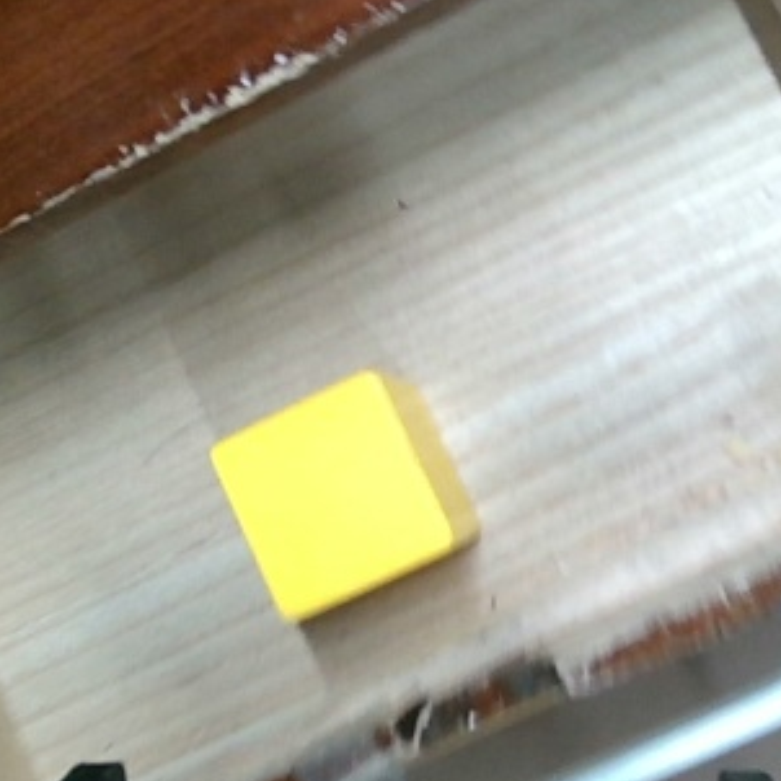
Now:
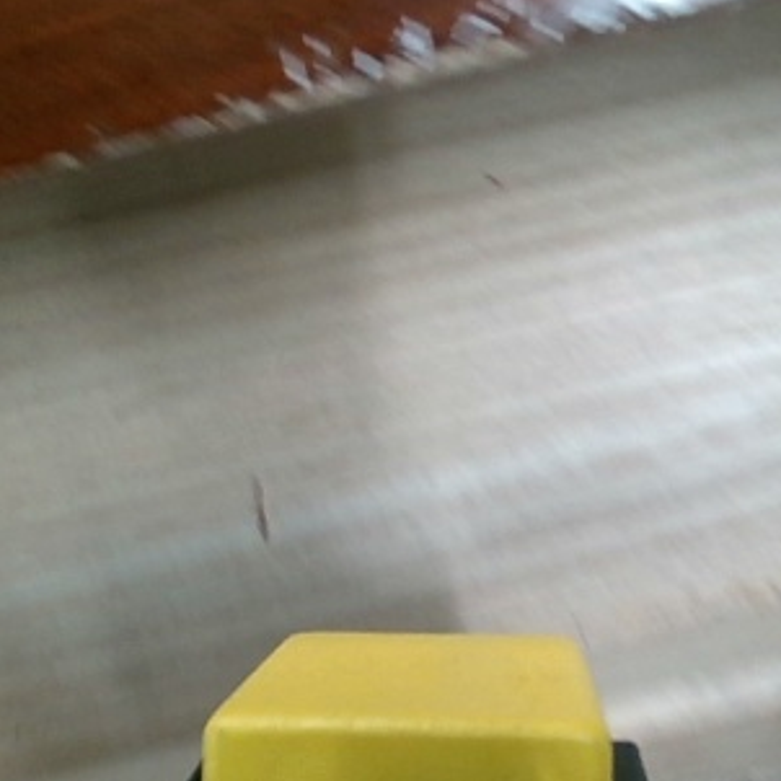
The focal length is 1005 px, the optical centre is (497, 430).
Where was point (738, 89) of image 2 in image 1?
[580, 81]
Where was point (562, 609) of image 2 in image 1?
[535, 546]
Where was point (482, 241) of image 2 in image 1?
[401, 254]
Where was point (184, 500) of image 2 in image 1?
[207, 518]
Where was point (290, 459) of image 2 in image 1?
hidden
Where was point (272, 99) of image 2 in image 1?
[155, 140]
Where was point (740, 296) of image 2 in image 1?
[624, 244]
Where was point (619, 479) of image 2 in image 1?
[558, 423]
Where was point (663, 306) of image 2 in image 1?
[560, 269]
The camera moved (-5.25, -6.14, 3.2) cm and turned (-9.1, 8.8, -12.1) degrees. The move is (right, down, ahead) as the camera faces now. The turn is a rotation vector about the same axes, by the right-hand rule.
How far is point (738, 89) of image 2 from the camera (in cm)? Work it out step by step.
Match in image 1: (580, 81)
Lens distortion: small
Corrected for the turn = (580, 81) rotated by (9.1, -8.8, 12.1) degrees = (520, -95)
Disparity in x = 520 - 738 = -218 px
Pixels from centre = 520 - 497 = 23 px
Depth = (focal length * move right - pixels from centre * move ahead) / disparity = (1005 * (-5.25) - 23 * 3.2) / (-218) = (-5276.25 - 73.6) / (-218) = -5349.85 / (-218) = 24.5 cm
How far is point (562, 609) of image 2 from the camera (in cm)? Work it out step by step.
Match in image 1: (535, 546)
Lens distortion: small
Corrected for the turn = (535, 546) rotated by (9.1, -8.8, 12.1) degrees = (373, 376)
Disparity in y = 376 - 609 = -233 px
Pixels from centre = 376 - 430 = -54 px
Depth = (focal length * move down - pixels from centre * move ahead) / disparity = (1005 * (-6.14) - (-54) * 3.2) / (-233) = (-6170.7 - (-172.8)) / (-233) = -5997.9 / (-233) = 25.7 cm
